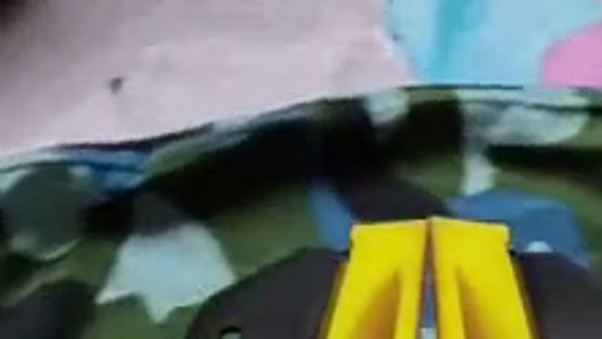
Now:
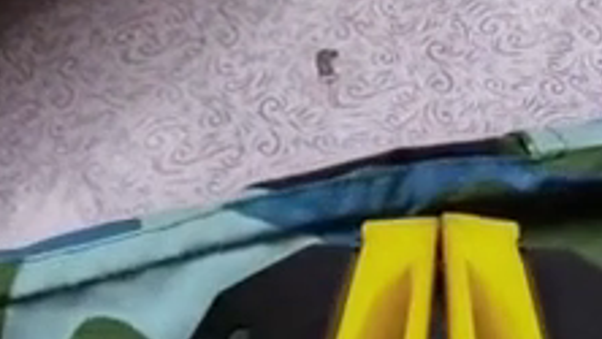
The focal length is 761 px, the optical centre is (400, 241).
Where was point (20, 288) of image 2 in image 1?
out of view
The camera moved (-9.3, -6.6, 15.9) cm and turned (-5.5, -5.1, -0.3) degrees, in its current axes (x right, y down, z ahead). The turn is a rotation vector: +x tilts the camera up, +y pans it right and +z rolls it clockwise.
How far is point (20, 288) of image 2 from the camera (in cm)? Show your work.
Match in image 1: out of view, so can't triangulate
Depth ~ 15.2 cm
